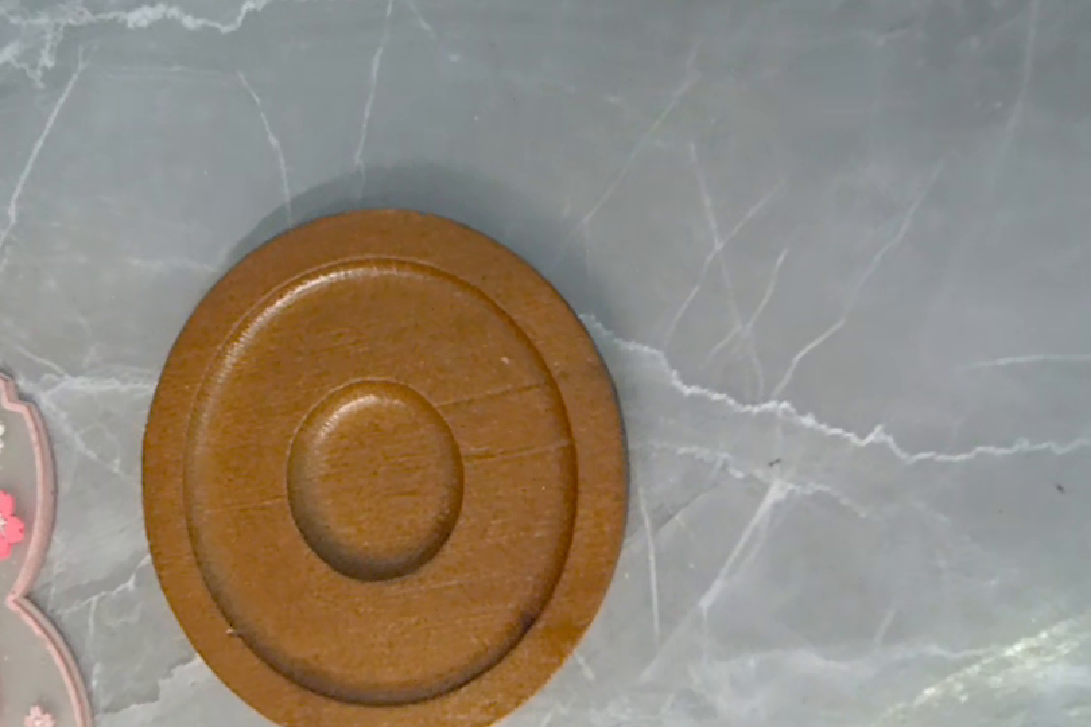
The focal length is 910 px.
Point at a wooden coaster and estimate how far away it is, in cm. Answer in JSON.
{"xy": [383, 438], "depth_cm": 20.0}
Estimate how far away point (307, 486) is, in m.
0.204
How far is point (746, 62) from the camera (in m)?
0.187
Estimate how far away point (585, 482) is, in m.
0.183
